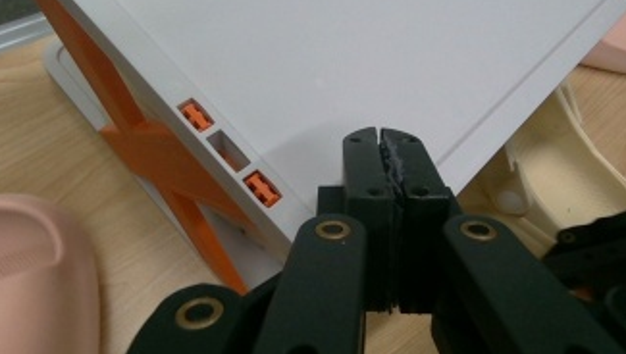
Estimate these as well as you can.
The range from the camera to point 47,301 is 20 centimetres.
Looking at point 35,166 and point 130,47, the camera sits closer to point 130,47.
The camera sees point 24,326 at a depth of 19 centimetres.
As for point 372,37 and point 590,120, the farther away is point 590,120.
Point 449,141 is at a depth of 11 centimetres.
